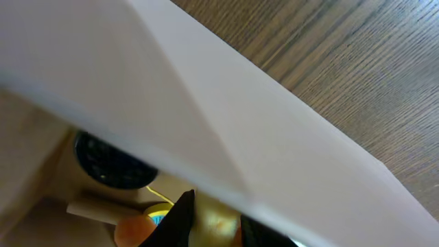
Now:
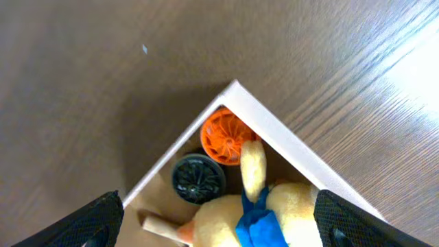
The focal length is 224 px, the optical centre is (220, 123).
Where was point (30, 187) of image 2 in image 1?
out of view
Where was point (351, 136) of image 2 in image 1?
[386, 44]
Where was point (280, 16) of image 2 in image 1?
out of view
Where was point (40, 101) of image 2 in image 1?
out of view
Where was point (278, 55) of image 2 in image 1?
out of view
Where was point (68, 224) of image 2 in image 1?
on the gripper
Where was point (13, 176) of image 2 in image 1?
out of view
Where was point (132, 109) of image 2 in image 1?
out of view
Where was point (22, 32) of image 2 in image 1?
out of view
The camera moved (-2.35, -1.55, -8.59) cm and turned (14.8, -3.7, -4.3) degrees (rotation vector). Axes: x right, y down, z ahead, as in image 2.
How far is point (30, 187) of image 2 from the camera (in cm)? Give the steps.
Same point in image 1: out of view, so can't triangulate
Estimated depth: about 26.9 cm
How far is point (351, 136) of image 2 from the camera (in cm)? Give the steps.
Same point in image 1: (386, 44)
Lens distortion: small
Corrected for the turn = (386, 44) rotated by (-14.8, 3.7, 4.3) degrees = (404, 115)
Parallax in x = 404 - 351 = 53 px
Pixels from centre = 404 - 220 = 184 px
Depth = (focal length * move right - pixels from centre * move ahead) / parallax = (224 * (-2.35) - 184 * (-8.59)) / 53 = (-526.4 - (-1580.56)) / 53 = 1054.16 / 53 = 19.9 cm
